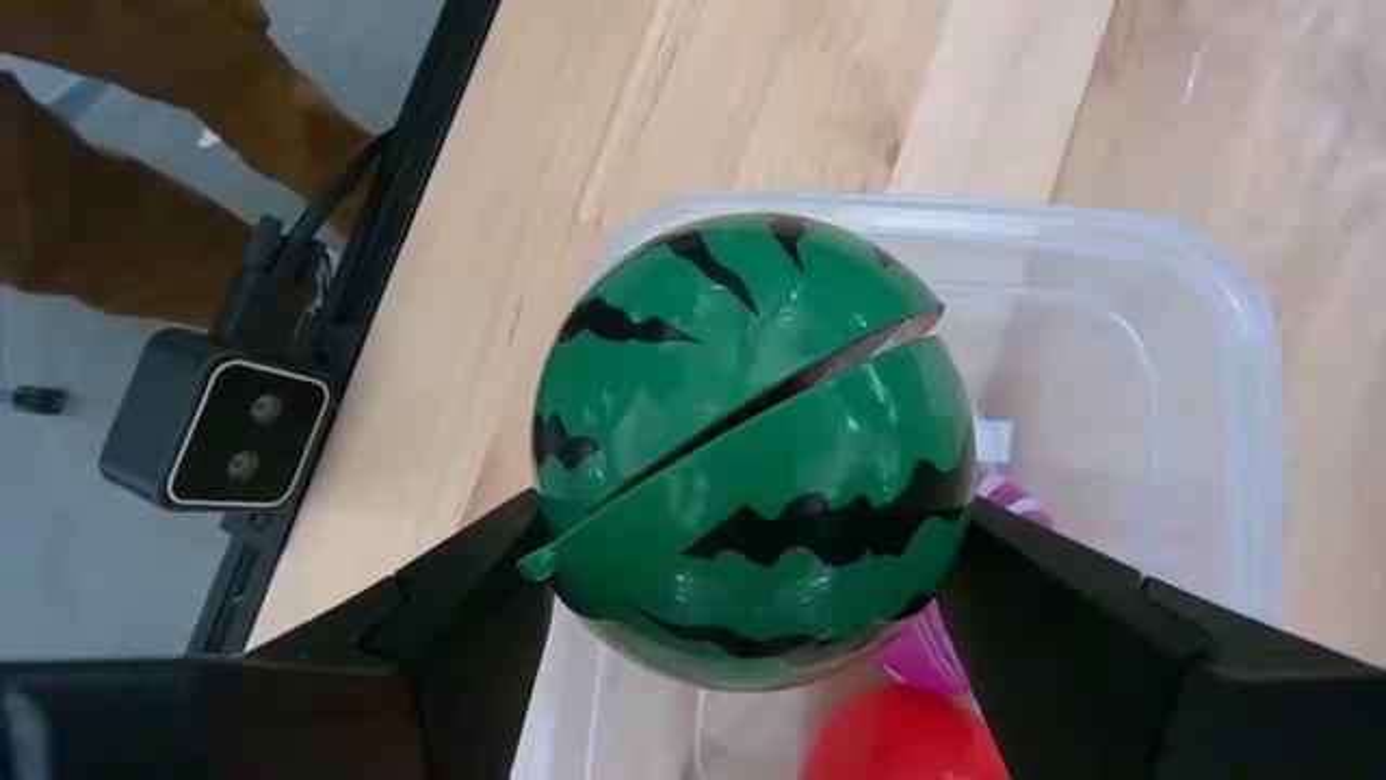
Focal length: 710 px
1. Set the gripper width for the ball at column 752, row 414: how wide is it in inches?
2.2 in
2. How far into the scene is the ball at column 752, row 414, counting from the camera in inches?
3.0 in
